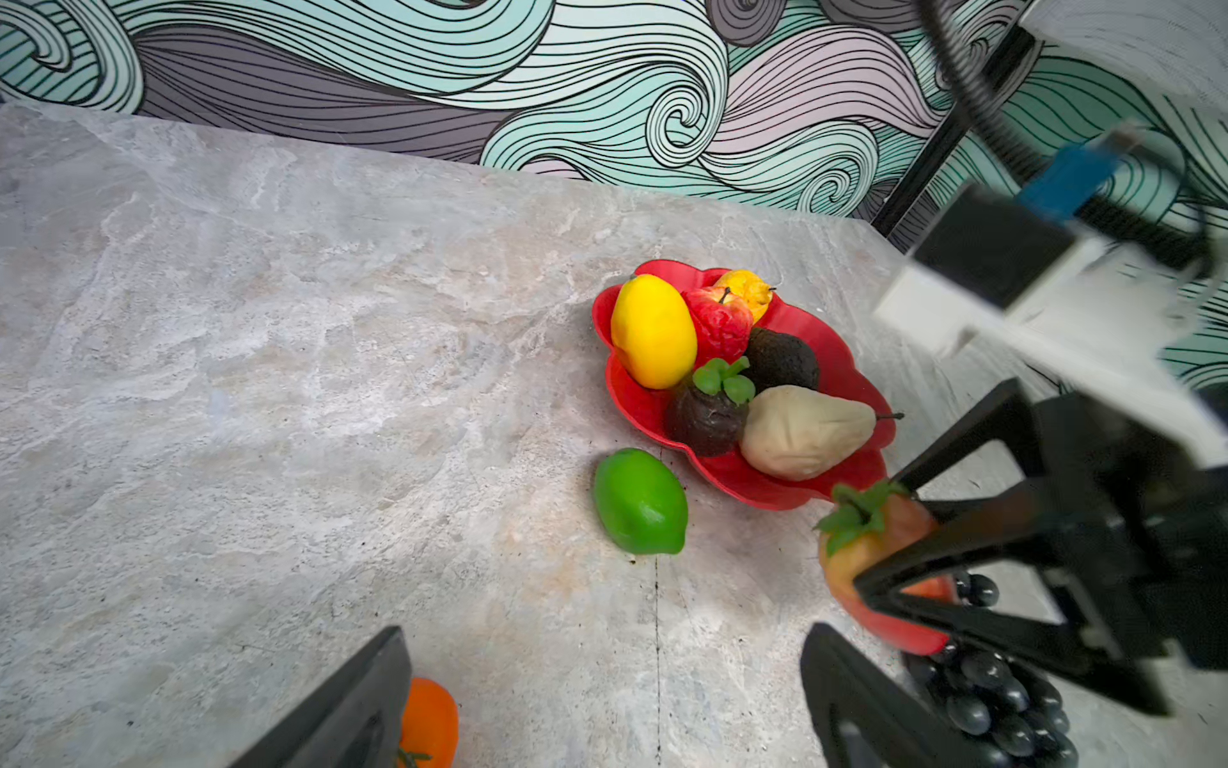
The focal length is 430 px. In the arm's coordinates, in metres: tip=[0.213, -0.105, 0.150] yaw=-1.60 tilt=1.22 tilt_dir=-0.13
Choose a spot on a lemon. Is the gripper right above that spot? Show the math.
Lemon: at (653, 333)
Going straight down, the gripper lands at: (519, 737)
Error right in the image ≈ 0.062 m
Error up in the image ≈ 0.212 m
Image right, in the arm's axes = (cos(yaw), sin(yaw)) = (cos(-1.60), sin(-1.60)) = (-0.029, -1.000)
Image up, in the arm's axes = (-sin(yaw), cos(yaw)) = (1.000, -0.029)
Move = error right · image right + error up · image up = 0.062 · (-0.029, -1.000) + 0.212 · (1.000, -0.029) = (0.210, -0.068) m
New position = tip + move = (0.213, -0.105) + (0.210, -0.068) = (0.423, -0.173) m
Distance to move = √(0.210² + (-0.068)²) = 0.221 m
Lined up (within 0.02 m)? 0.221 ≥ 0.02, so no
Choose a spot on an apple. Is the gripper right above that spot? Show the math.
Apple: at (718, 325)
Going straight down, the gripper lands at: (519, 737)
Error right in the image ≈ 0.122 m
Error up in the image ≈ 0.245 m
Image right, in the arm's axes = (cos(yaw), sin(yaw)) = (cos(-1.60), sin(-1.60)) = (-0.029, -1.000)
Image up, in the arm's axes = (-sin(yaw), cos(yaw)) = (1.000, -0.029)
Move = error right · image right + error up · image up = 0.122 · (-0.029, -1.000) + 0.245 · (1.000, -0.029) = (0.241, -0.129) m
New position = tip + move = (0.213, -0.105) + (0.241, -0.129) = (0.454, -0.234) m
Distance to move = √(0.241² + (-0.129)²) = 0.273 m
Lined up (within 0.02 m)? 0.273 ≥ 0.02, so no
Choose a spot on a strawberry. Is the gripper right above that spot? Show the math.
Strawberry: at (864, 552)
Going straight down, the gripper lands at: (519, 737)
Error right in the image ≈ 0.127 m
Error up in the image ≈ 0.050 m
Image right, in the arm's axes = (cos(yaw), sin(yaw)) = (cos(-1.60), sin(-1.60)) = (-0.029, -1.000)
Image up, in the arm's axes = (-sin(yaw), cos(yaw)) = (1.000, -0.029)
Move = error right · image right + error up · image up = 0.127 · (-0.029, -1.000) + 0.050 · (1.000, -0.029) = (0.046, -0.128) m
New position = tip + move = (0.213, -0.105) + (0.046, -0.128) = (0.259, -0.233) m
Distance to move = √(0.046² + (-0.128)²) = 0.136 m
Lined up (within 0.02 m)? 0.136 ≥ 0.02, so no
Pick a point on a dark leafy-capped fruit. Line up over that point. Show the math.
Dark leafy-capped fruit: at (704, 420)
Going straight down, the gripper lands at: (519, 737)
Error right in the image ≈ 0.103 m
Error up in the image ≈ 0.163 m
Image right, in the arm's axes = (cos(yaw), sin(yaw)) = (cos(-1.60), sin(-1.60)) = (-0.029, -1.000)
Image up, in the arm's axes = (-sin(yaw), cos(yaw)) = (1.000, -0.029)
Move = error right · image right + error up · image up = 0.103 · (-0.029, -1.000) + 0.163 · (1.000, -0.029) = (0.160, -0.108) m
New position = tip + move = (0.213, -0.105) + (0.160, -0.108) = (0.373, -0.213) m
Distance to move = √(0.160² + (-0.108)²) = 0.193 m
Already lined up (within 0.02 m)? 0.193 ≥ 0.02, so no
